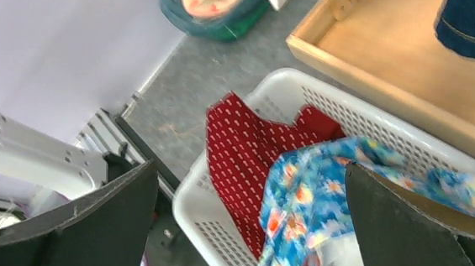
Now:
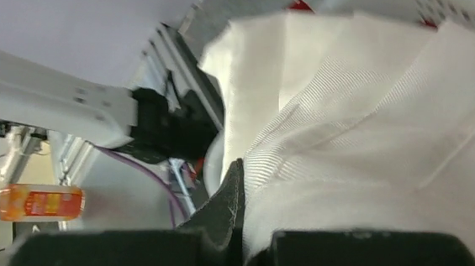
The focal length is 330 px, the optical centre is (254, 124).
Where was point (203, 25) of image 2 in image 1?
[145, 111]
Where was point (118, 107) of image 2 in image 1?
[94, 167]
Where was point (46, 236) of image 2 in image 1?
on the gripper
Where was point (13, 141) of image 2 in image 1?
out of view
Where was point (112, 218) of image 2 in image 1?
out of view
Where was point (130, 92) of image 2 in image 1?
[103, 156]
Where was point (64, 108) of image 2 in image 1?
[61, 162]
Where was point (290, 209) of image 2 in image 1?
moved
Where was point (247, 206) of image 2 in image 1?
moved
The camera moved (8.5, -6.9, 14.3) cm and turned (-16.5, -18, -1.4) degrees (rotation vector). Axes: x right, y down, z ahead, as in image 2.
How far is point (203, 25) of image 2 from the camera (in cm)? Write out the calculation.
In image 1: (145, 111)
Lens distortion: small
Corrected for the turn = (145, 111) rotated by (16.5, 18, 1.4) degrees = (252, 13)
Disparity in x = 252 − 203 = 49 px
Pixels from centre = 252 − 254 = -2 px
Depth = (focal length × move right − pixels from centre × move ahead) ÷ disparity = (330 × 8.5 − (-2) × 14.3) ÷ 49 = (2805 − (-28.6)) ÷ 49 = 2833.6 ÷ 49 = 57.8 cm
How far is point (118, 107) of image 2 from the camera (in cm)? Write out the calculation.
In image 1: (94, 167)
Lens distortion: small
Corrected for the turn = (94, 167) rotated by (16.5, 18, 1.4) degrees = (209, 69)
Disparity in x = 209 − 118 = 91 px
Pixels from centre = 209 − 254 = -45 px
Depth = (focal length × move right − pixels from centre × move ahead) ÷ disparity = (330 × 8.5 − (-45) × 14.3) ÷ 91 = (2805 − (-643.5)) ÷ 91 = 3448.5 ÷ 91 = 37.9 cm
